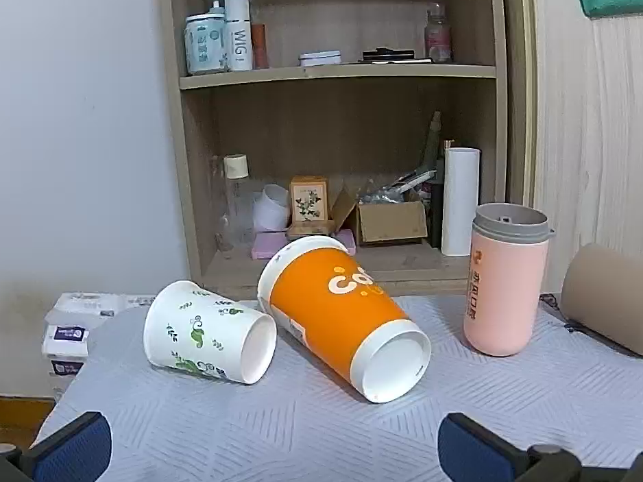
1. Give me the depth of the tan cup at pixel x=621, y=298. (in centimetres)
38.2 centimetres
2. Before I do anything, I need to know how wide the white leaf-print paper cup at pixel x=208, y=332 is. (in centimetres)
6.6 centimetres
3. What's the camera's distance to the orange paper cup at pixel x=342, y=315 (centimetres)?
38.5 centimetres
4. Roughly how long would you say the white leaf-print paper cup at pixel x=208, y=332 is (centimetres)?
10.8 centimetres
5. For this image, determine the depth of the pale patterned cloth. (in centimetres)
32.7 centimetres
6. The orange paper cup at pixel x=342, y=315 and the pink tumbler at pixel x=504, y=280: distance (centimetres)?
14.3 centimetres
7. How far apart, point to point, are the tan cup at pixel x=621, y=298 and the white leaf-print paper cup at pixel x=208, y=332 (centimetres)?
36.2 centimetres
